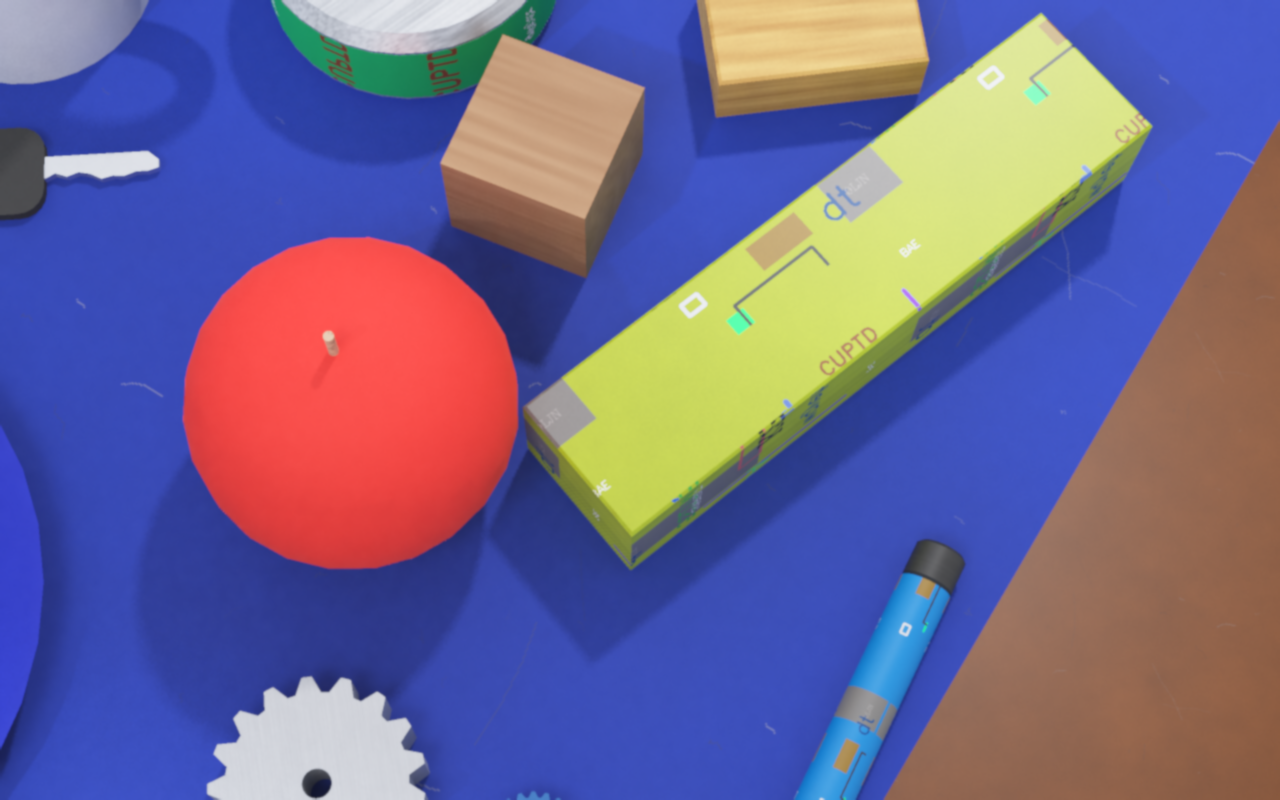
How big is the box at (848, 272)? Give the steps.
Physical span: about 18.2 cm
Endpoints: (568, 495), (1100, 73)
Span in pixels = sqrt((1100 - 568)^2 + (495 - 73)^2) = 679 px
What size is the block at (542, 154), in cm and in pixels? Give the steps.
Physical span: about 5.6 cm
Endpoints: (507, 247), (578, 63)
Span in pixels = sqrt((578 - 507)^2 + (247 - 63)^2) = 197 px
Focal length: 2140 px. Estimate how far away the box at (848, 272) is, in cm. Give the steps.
Depth = focal length * physical span / span in pixels = 2140 * 18.2 / 679 = 57.4 cm
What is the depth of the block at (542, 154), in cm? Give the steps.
Depth = focal length * physical span / span in pixels = 2140 * 5.6 / 197 = 60.8 cm
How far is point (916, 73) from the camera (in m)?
0.600
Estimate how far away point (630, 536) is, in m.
0.535
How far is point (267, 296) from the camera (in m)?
0.514
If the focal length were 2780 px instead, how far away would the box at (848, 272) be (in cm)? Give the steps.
Depth = focal length * physical span / span in pixels = 2780 * 18.2 / 679 = 74.5 cm
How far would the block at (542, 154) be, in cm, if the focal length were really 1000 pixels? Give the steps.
Depth = focal length * physical span / span in pixels = 1000 * 5.6 / 197 = 28.4 cm
